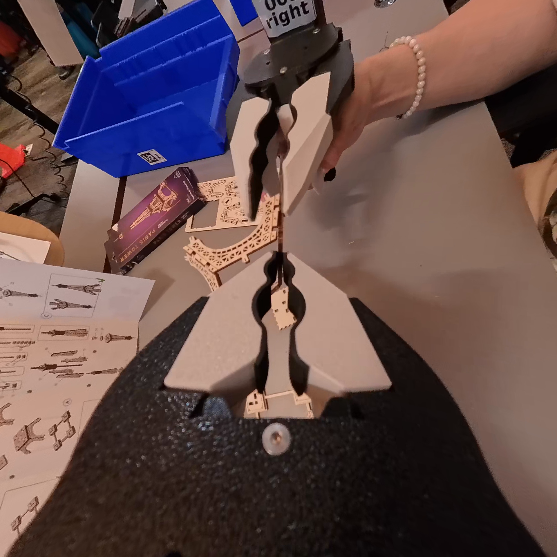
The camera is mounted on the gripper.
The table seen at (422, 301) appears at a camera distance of twenty-four centimetres.
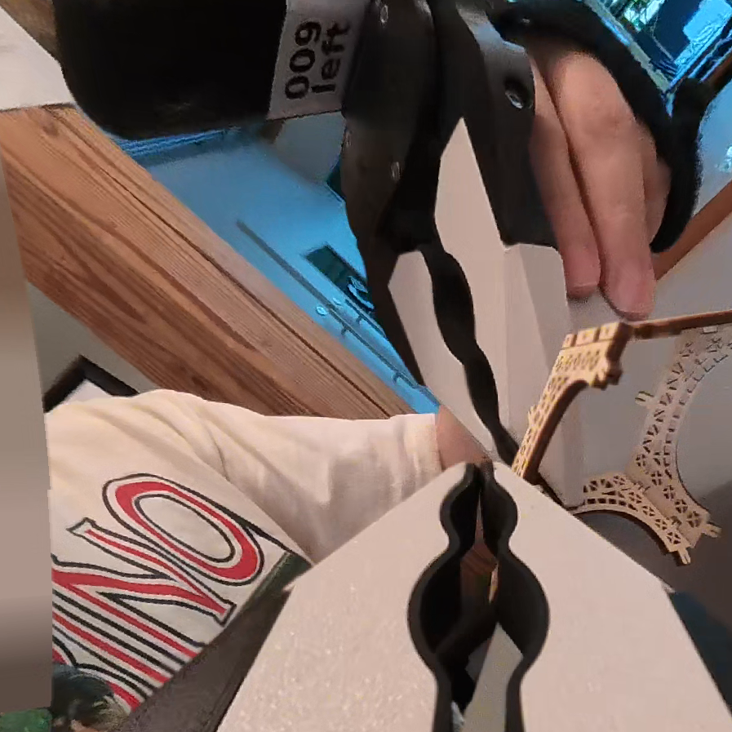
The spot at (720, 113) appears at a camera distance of one hundred thirty-seven centimetres.
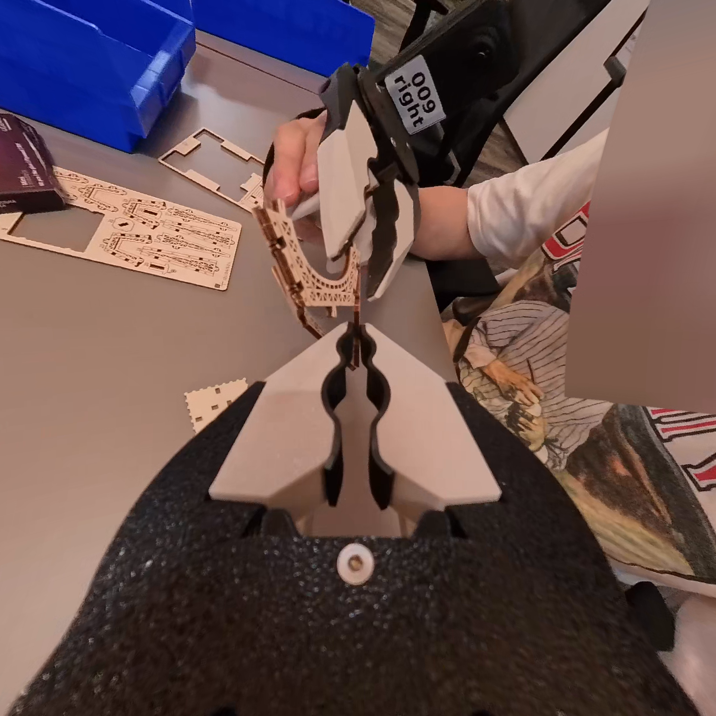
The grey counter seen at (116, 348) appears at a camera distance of twenty-three centimetres.
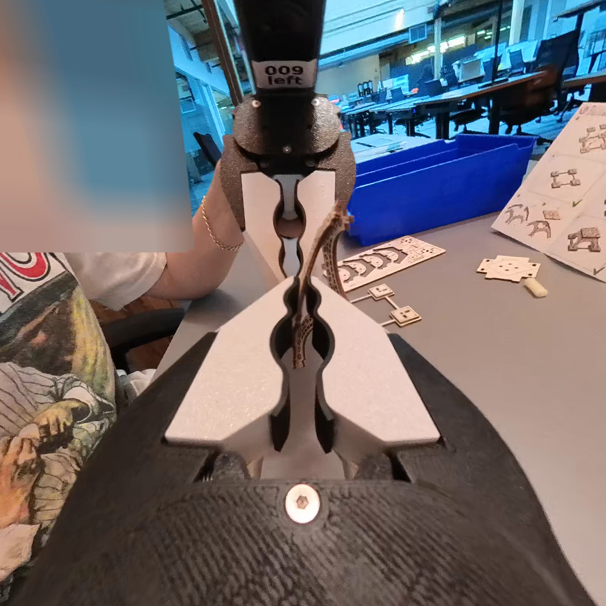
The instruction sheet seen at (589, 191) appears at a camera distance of thirty-three centimetres.
